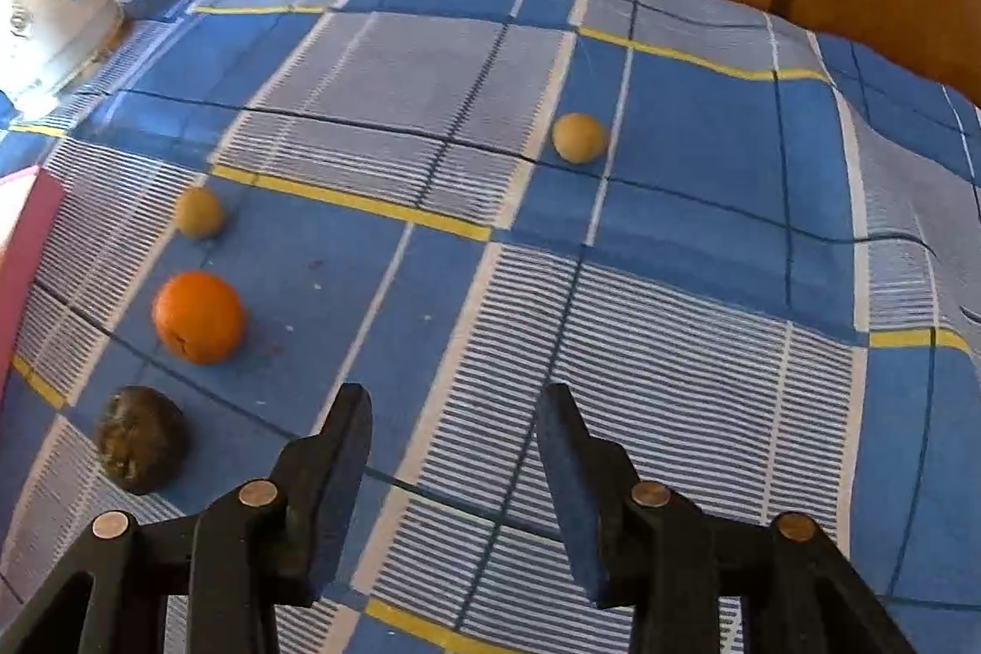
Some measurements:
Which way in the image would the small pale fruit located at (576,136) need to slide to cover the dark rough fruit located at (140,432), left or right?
left
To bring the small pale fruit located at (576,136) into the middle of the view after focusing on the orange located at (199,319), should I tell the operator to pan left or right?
right
